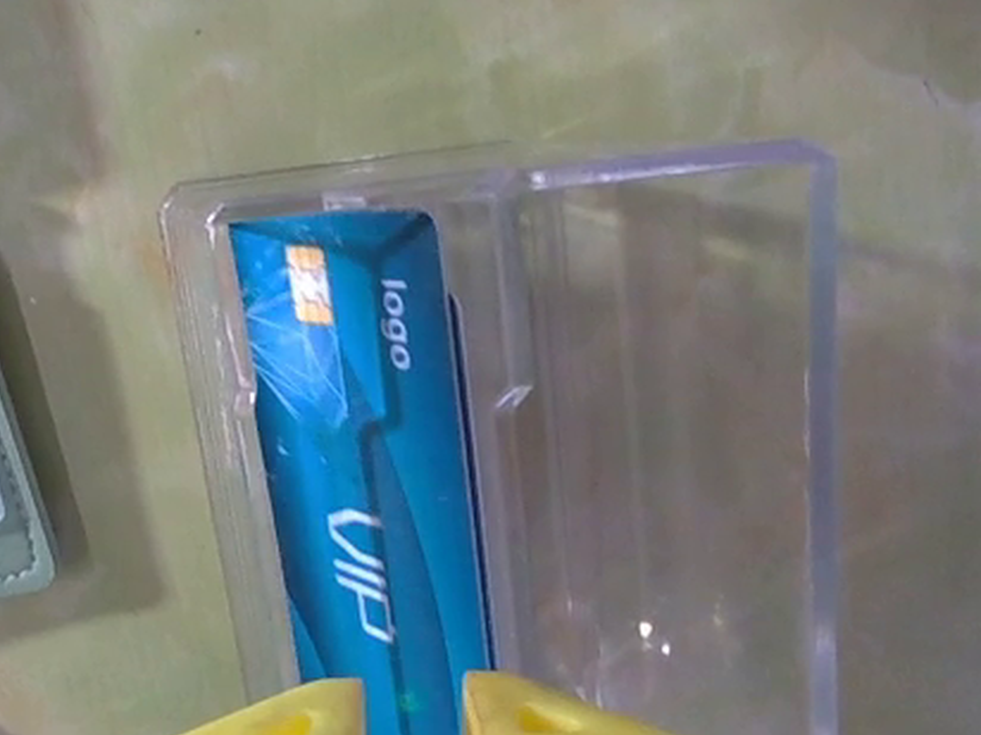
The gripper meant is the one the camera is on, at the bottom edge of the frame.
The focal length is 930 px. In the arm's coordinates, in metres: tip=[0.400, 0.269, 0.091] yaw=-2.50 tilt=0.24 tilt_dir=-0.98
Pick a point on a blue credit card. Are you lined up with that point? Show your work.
Blue credit card: at (346, 474)
Where the gripper would land: (409, 578)
Error right in the picture ≈ -0.008 m
Error up in the picture ≈ 0.012 m
Picture right, in the arm's axes = (cos(yaw), sin(yaw)) = (cos(-2.50), sin(-2.50)) = (-0.801, -0.598)
Picture up, in the arm's axes = (-sin(yaw), cos(yaw)) = (0.598, -0.801)
Move = error right * picture right + error up * picture up = -0.008 * (-0.801, -0.598) + 0.012 * (0.598, -0.801) = (0.014, -0.005) m
New position = tip + move = (0.400, 0.269) + (0.014, -0.005) = (0.414, 0.264) m
Distance to move = sqrt(0.014^2 + (-0.005)^2) = 0.015 m
Lined up (within 0.02 m)? 0.015 < 0.02, so yes
